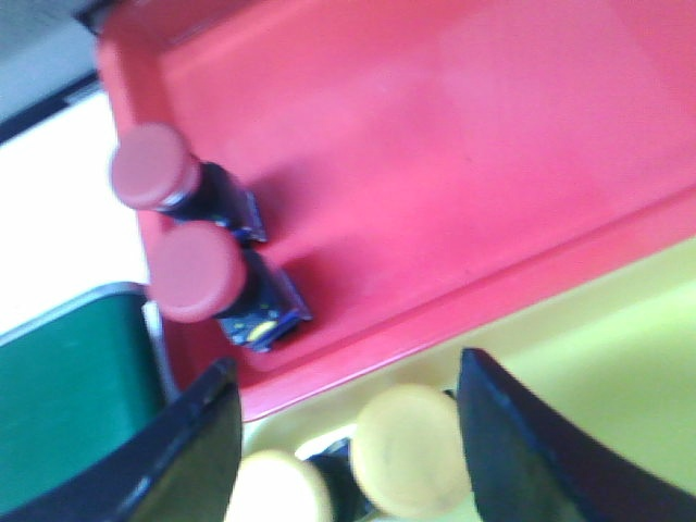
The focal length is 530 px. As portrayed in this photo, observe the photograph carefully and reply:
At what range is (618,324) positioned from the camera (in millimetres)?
221

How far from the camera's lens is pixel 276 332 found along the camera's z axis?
0.236m

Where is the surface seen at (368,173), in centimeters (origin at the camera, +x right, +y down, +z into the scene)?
(1.2, -3.8, 27.4)

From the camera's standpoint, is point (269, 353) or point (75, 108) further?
point (75, 108)

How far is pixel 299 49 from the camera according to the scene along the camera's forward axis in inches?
12.24

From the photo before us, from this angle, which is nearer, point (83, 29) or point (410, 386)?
point (410, 386)

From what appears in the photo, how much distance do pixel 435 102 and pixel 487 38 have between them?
0.043 m

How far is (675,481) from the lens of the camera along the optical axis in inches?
7.86

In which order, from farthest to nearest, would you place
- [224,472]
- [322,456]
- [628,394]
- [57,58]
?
[57,58] > [628,394] > [322,456] > [224,472]

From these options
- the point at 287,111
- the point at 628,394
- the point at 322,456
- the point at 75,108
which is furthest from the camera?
the point at 75,108

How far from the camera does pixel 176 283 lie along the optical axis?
196mm

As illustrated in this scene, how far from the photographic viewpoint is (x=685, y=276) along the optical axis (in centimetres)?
21.4

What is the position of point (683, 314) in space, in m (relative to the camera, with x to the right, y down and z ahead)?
(0.135, 0.026, 0.215)

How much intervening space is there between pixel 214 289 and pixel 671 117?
0.209m

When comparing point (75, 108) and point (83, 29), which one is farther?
point (75, 108)

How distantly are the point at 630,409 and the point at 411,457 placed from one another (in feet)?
0.347

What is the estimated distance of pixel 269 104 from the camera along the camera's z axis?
0.306m

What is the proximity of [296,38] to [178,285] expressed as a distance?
18.3 cm

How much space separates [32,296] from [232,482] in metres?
0.271

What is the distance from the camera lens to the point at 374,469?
0.160m

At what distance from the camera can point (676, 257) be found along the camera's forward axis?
0.665 ft

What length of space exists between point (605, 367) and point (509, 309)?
50 mm

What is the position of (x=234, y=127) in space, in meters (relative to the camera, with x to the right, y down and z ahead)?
(-0.063, -0.069, 0.308)
